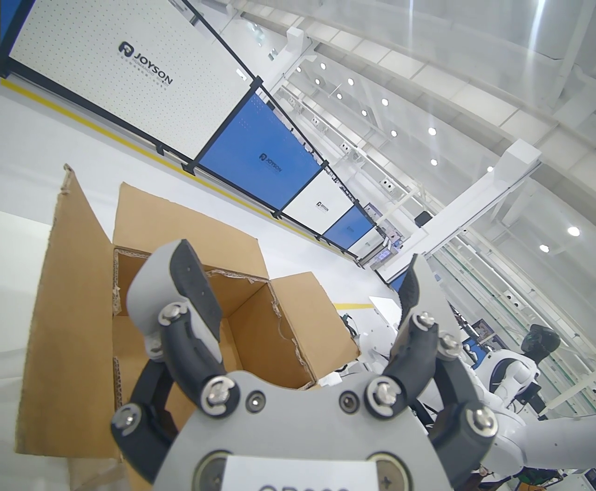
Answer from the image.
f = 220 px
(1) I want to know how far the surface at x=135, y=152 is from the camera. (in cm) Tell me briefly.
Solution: Relative to the camera, the surface at x=135, y=152 sits at a depth of 184.7 cm.
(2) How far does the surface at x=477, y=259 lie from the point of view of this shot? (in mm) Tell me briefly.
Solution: In this image, the depth of the surface at x=477, y=259 is roughly 7958 mm.
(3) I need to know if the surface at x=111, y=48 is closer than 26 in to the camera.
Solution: No.
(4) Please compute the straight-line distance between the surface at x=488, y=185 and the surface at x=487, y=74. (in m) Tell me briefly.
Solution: Taking depth into account, the surface at x=488, y=185 and the surface at x=487, y=74 are 3.194 m apart.
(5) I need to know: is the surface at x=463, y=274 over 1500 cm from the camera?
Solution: No.
